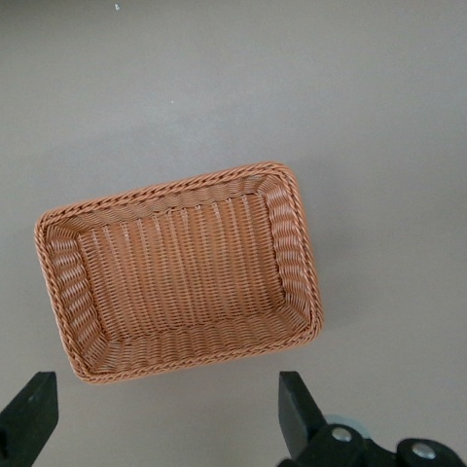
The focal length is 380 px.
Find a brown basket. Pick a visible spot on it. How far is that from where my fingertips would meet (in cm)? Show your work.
Where the fingertips would meet: at (169, 380), depth ≈ 16.4 cm
Brown basket: at (186, 272), depth ≈ 54.2 cm
Ahead = object depth - fingertip depth = 54.2 - 16.4 = 37.8 cm
Right of the fingertips ≈ 0.1 cm
Down from the fingertips ≈ -1.2 cm
Straight-line distance = sqrt(ahead^2 + right^2 + down^2) = sqrt(37.8^2 + 0.1^2 + (-1.2)^2) = 37.8 cm
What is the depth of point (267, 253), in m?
0.54
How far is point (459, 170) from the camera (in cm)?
52.1
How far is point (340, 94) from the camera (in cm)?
51.2
